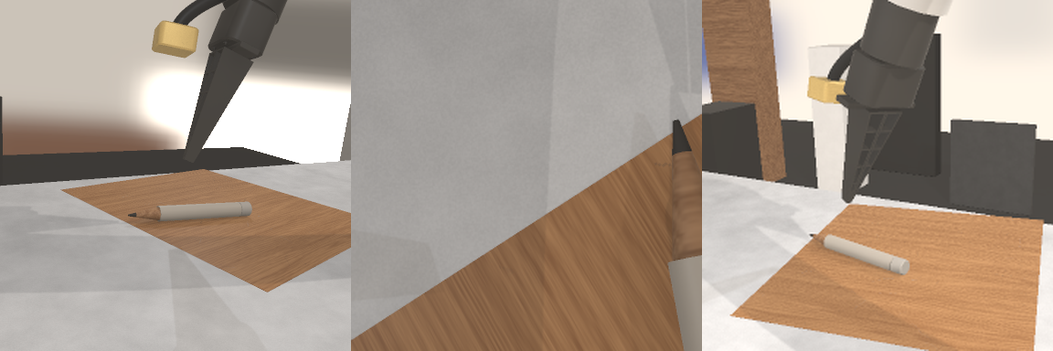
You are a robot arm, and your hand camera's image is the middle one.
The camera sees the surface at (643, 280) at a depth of 17.2cm.
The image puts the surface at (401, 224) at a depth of 19.5cm.
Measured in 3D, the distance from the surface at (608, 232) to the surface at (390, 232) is 6.0cm.
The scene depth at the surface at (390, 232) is 19.6cm.
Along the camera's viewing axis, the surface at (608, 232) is 17.6cm out.
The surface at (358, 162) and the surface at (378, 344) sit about 5.0cm from each other.
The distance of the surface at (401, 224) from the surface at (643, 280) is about 6.8cm.
